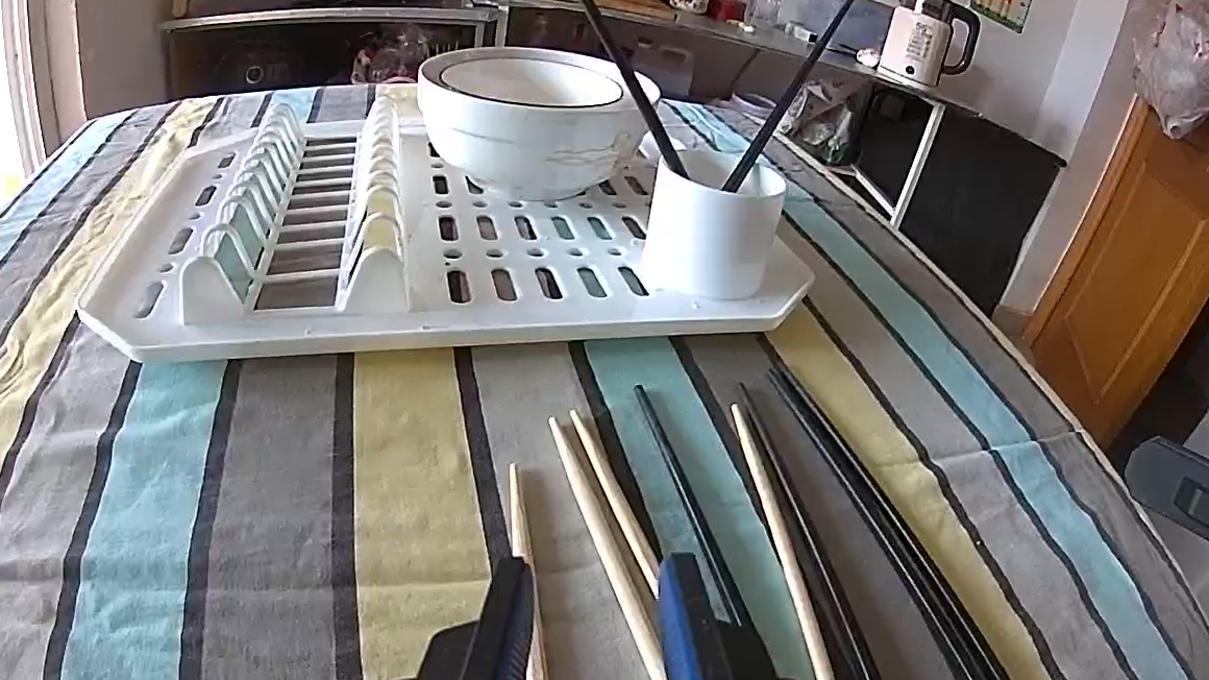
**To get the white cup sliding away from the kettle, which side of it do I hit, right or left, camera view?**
right

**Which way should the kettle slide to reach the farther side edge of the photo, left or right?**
left

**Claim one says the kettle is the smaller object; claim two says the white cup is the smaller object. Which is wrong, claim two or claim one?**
claim one

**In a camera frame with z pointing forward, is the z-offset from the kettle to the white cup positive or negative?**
negative

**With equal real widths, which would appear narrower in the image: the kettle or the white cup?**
the kettle

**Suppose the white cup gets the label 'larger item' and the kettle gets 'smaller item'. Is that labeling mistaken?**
yes

